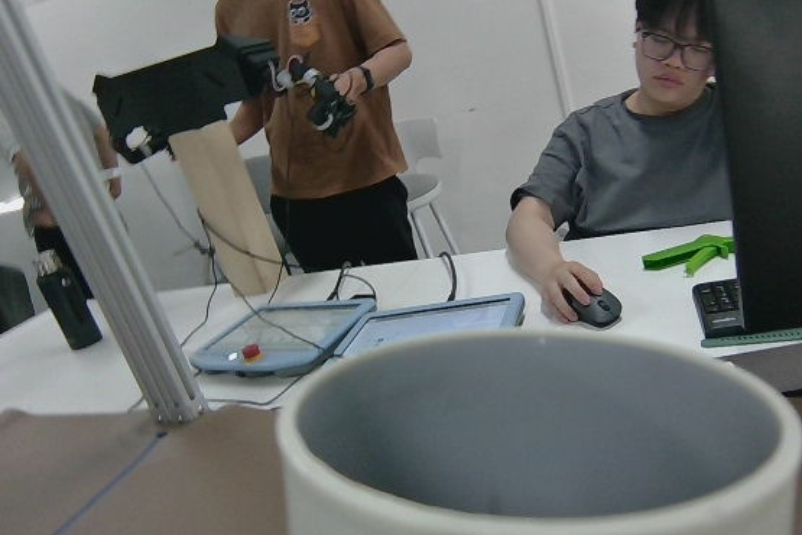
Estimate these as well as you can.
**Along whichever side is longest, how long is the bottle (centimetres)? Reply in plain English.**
About 22.7 cm, I think.

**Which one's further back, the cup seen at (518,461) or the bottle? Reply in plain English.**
It's the bottle.

